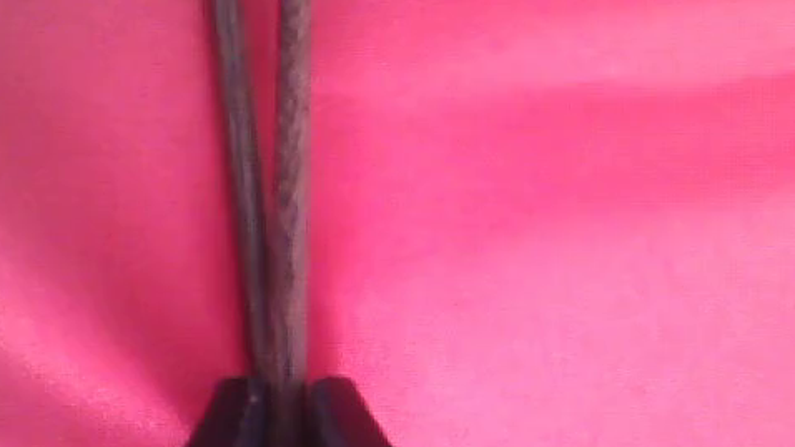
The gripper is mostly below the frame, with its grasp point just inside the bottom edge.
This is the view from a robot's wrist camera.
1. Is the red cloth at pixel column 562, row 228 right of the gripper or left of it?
Right
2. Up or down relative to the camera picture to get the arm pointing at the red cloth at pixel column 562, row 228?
Up
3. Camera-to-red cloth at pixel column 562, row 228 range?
~0.134m
